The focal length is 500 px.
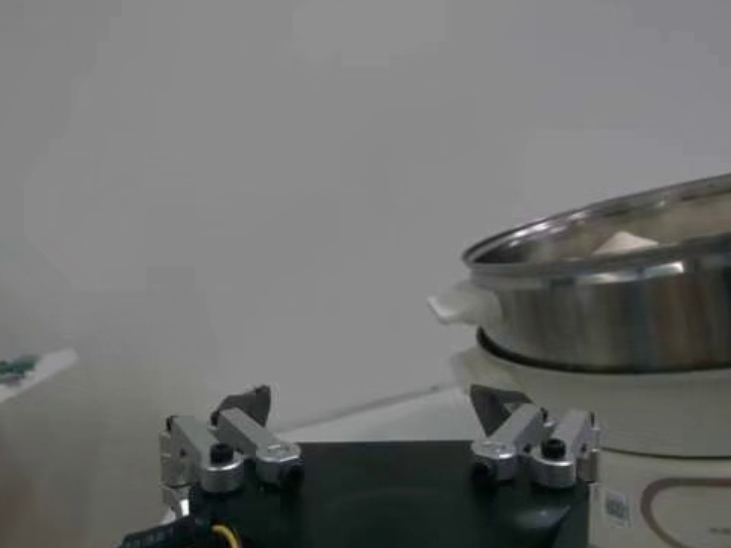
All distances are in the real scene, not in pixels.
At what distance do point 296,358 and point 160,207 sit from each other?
0.29 metres

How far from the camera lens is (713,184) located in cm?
48.0

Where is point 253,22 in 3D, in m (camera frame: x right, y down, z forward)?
(-0.151, -0.338, 0.665)

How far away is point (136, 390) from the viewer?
73.5cm

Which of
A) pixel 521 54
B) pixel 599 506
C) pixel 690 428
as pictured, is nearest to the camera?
pixel 690 428

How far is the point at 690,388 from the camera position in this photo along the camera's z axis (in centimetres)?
29.7

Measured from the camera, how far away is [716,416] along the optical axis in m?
0.30

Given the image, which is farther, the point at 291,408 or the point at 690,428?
the point at 291,408

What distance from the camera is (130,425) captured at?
2.435ft

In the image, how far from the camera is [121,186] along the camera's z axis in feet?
2.27

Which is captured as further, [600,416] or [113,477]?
[113,477]

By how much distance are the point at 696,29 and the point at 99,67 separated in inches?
31.60

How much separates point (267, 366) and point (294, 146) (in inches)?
12.47

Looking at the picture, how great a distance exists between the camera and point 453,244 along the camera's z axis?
0.71m

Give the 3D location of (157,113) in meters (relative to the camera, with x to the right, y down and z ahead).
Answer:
(-0.288, -0.222, 0.680)

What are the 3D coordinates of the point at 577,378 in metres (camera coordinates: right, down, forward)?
(0.136, 0.067, 0.324)

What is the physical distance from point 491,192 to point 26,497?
2.772 feet

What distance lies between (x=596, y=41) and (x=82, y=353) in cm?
84.5

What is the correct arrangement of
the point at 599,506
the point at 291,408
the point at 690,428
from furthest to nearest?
1. the point at 291,408
2. the point at 599,506
3. the point at 690,428

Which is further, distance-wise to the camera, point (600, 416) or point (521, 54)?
point (521, 54)

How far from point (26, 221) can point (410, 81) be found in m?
0.58

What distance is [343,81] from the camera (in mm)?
677

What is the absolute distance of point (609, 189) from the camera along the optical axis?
2.298 feet
